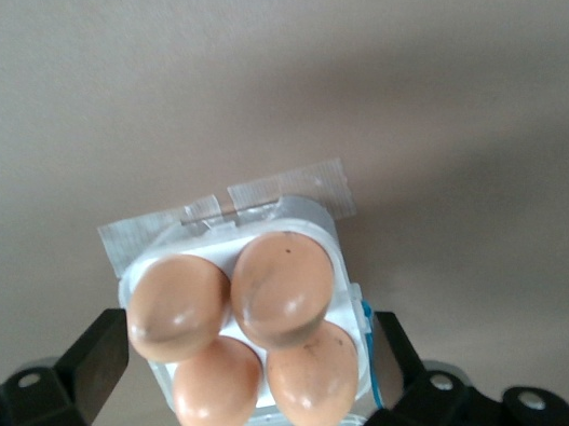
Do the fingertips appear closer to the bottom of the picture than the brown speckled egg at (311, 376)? No.
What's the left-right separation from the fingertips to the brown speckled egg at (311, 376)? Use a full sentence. The lateral move that lines the hand up with the brown speckled egg at (311, 376) is 0.023 m to the right.
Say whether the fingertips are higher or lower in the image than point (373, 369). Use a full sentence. In the image, the fingertips appear higher than point (373, 369).
